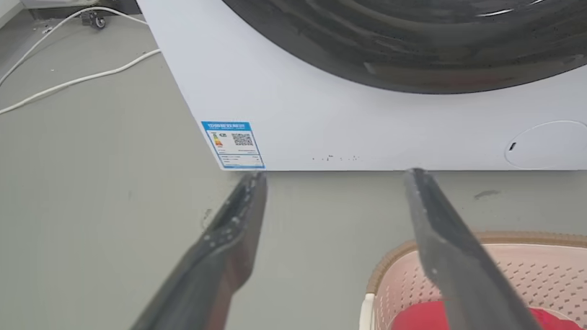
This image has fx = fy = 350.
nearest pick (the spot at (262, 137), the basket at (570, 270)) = the basket at (570, 270)
